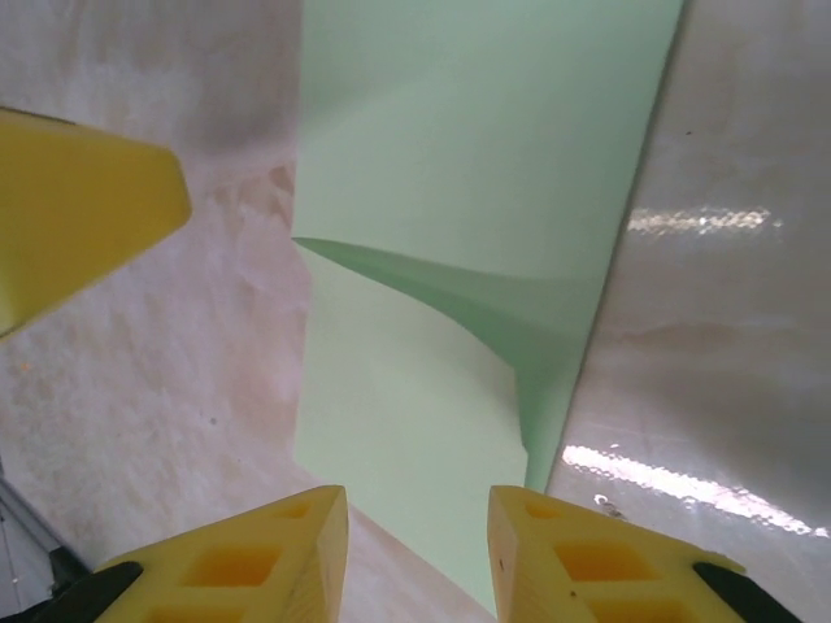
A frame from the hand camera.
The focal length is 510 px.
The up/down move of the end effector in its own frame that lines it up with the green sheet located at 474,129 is 6.0 centimetres up.
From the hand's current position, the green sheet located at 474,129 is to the right.
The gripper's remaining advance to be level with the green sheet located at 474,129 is 6.3 centimetres.
